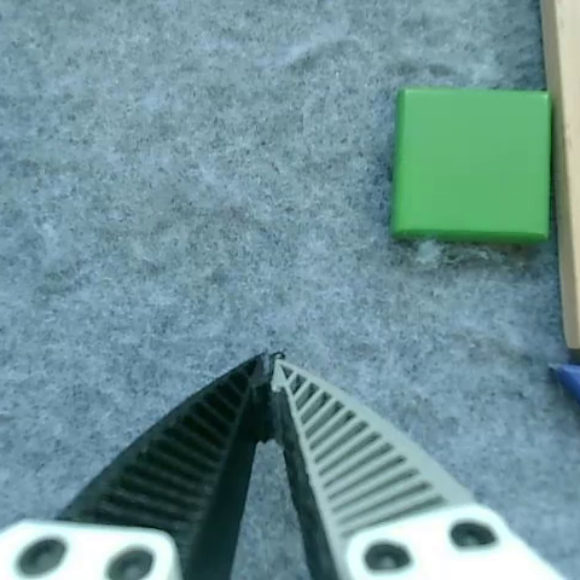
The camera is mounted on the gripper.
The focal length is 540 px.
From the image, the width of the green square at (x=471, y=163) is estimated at 35 mm.
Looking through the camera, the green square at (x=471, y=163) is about 124 mm away.
